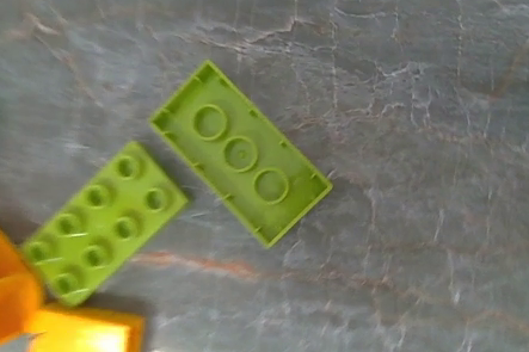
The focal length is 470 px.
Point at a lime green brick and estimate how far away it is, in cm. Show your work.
Pixel: (130, 199)
Edge pixels: (45, 280), (162, 169)
Span in pixels = sqrt((162 - 45)**2 + (280 - 169)**2) = 161 px
Actual span ~ 6.3 cm
Distance from the camera = focal length * actual span / span in pixels = 470 * 6.3 / 161 = 18.4 cm
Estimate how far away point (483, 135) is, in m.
0.167
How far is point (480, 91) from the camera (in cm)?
16.6
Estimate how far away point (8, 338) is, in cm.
17.5
